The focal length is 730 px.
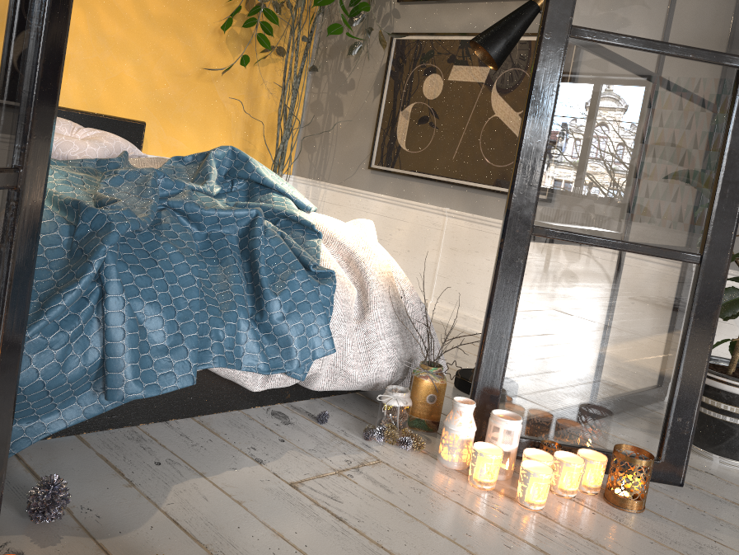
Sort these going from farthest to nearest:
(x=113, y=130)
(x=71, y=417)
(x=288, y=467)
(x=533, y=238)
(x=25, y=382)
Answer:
(x=113, y=130) → (x=533, y=238) → (x=288, y=467) → (x=71, y=417) → (x=25, y=382)

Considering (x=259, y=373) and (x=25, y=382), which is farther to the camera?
(x=259, y=373)

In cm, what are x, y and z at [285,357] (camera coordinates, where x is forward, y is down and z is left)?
(200, 21, 23)

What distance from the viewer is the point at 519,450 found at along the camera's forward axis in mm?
2104

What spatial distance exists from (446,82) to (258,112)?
127 centimetres

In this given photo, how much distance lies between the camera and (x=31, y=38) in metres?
0.98

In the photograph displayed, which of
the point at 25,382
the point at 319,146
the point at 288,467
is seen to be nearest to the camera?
the point at 25,382

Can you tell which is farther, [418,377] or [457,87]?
[457,87]

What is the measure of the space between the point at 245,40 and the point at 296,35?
1.28 feet

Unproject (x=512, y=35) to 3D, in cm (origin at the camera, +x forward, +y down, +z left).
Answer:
(250, -85, -50)

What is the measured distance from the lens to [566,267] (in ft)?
6.67

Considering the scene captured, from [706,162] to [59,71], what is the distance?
167 cm

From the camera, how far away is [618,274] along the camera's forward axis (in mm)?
2034

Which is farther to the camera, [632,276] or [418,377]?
[418,377]

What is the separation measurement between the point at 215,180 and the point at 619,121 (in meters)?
1.30

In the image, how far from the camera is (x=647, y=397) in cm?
209

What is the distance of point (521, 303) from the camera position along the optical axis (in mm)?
2051

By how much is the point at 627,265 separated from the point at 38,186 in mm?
1544

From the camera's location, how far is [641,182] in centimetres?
199

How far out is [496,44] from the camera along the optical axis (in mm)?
2484

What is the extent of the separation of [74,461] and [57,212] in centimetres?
58

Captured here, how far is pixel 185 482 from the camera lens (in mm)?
1664

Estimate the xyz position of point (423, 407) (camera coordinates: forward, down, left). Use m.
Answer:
(2.21, 0.39, -0.16)
